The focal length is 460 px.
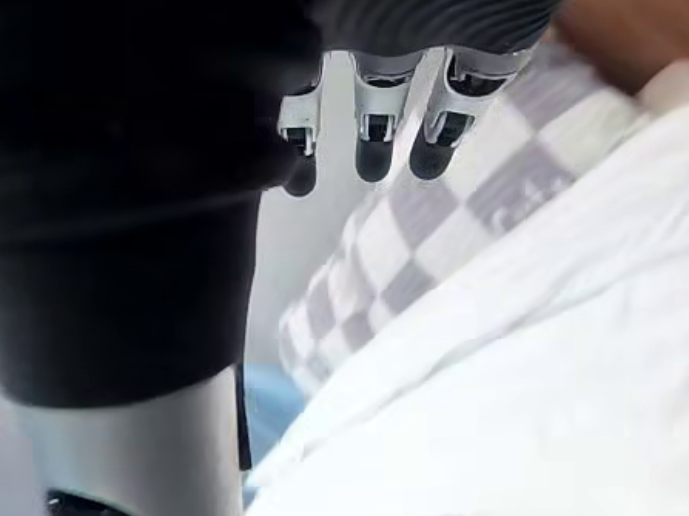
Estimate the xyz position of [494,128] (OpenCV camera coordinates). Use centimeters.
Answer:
(19.7, -17.2, 64.5)

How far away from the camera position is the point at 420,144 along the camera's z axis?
17.6 cm

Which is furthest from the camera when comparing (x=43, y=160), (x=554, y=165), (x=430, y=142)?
(x=554, y=165)

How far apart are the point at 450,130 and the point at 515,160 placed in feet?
1.63

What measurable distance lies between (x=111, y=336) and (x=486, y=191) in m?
0.63

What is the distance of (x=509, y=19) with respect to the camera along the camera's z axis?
9.8cm

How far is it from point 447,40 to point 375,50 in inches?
0.61

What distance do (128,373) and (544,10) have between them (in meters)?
0.10

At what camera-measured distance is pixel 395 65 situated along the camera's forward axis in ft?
0.41

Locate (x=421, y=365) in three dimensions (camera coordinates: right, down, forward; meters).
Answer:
(0.083, 0.118, 0.508)

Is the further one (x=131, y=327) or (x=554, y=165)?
(x=554, y=165)

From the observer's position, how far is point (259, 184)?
0.06 metres

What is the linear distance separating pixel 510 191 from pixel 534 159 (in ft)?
0.15

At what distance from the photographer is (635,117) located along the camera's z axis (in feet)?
1.78

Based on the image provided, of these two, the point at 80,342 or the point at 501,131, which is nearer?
the point at 80,342

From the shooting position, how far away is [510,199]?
2.023 feet

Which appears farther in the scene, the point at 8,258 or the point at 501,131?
the point at 501,131

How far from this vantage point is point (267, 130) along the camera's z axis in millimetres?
63

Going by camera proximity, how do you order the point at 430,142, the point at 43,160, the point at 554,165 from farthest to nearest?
the point at 554,165 → the point at 430,142 → the point at 43,160

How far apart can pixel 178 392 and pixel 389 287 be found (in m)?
0.69

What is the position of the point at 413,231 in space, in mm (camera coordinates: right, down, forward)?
(105, -40, 730)

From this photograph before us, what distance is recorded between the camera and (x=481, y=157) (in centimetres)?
65.4

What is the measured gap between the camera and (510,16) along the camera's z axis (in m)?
0.10
